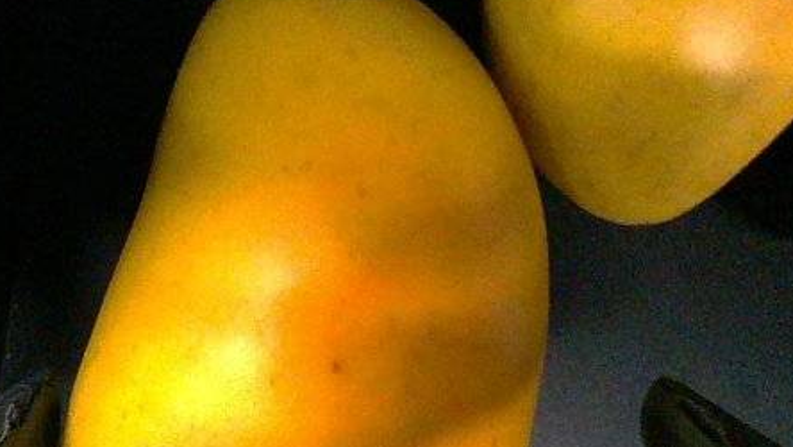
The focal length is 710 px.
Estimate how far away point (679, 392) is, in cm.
9.5
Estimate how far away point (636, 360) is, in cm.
13.6
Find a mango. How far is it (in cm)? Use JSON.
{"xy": [302, 267], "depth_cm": 7.7}
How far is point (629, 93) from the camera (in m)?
0.093
